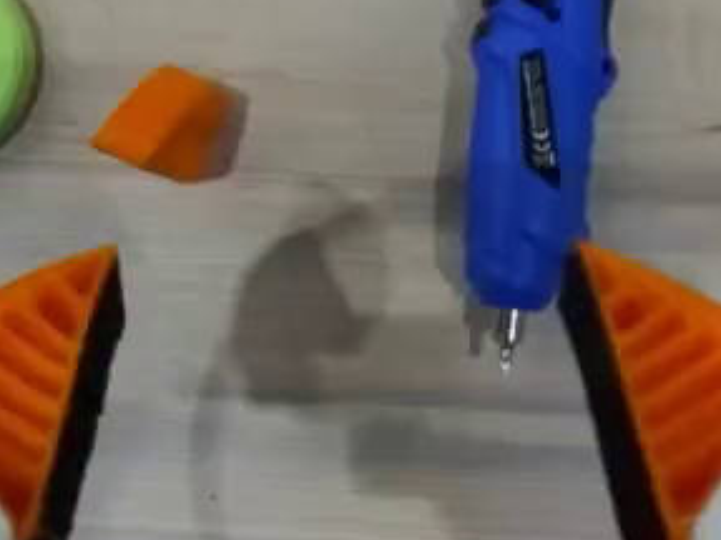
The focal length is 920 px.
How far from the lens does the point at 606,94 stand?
35.2 cm

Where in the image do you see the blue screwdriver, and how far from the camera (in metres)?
(546, 38), 0.336 metres

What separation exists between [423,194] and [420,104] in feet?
0.123

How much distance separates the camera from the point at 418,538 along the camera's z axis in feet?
1.258

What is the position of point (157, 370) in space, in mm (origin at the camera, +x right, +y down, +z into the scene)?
(-85, 42, 382)

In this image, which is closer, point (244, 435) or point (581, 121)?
point (581, 121)

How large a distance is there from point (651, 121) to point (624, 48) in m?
0.032

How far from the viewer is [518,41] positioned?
337mm

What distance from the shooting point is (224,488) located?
1.258ft

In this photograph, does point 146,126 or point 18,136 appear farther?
point 18,136

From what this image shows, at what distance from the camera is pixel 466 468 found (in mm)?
382

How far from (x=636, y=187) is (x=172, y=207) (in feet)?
0.628

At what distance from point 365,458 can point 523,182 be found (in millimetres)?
133

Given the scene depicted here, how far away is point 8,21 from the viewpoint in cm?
35.7

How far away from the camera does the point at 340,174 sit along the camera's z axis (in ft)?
1.243

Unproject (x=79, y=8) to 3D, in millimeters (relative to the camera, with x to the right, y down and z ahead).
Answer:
(-118, -110, 377)

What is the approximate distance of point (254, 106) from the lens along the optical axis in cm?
37.8
